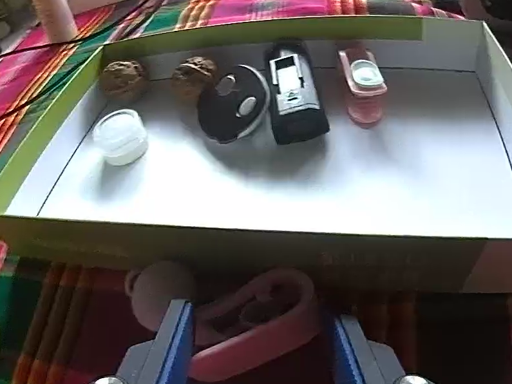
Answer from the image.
The small translucent white jar measures 2.6 cm across.
The straight-line distance between the round black disc-shaped gadget @ [234, 105] and the small translucent white jar @ [121, 137] is 6.0 cm.
From the viewpoint of this photo, the rounded pinkish knob is 13.0 cm away.
The round black disc-shaped gadget sits 18.9 cm from the camera.
As far as I can tell, the small pink case is 17.6 cm from the camera.
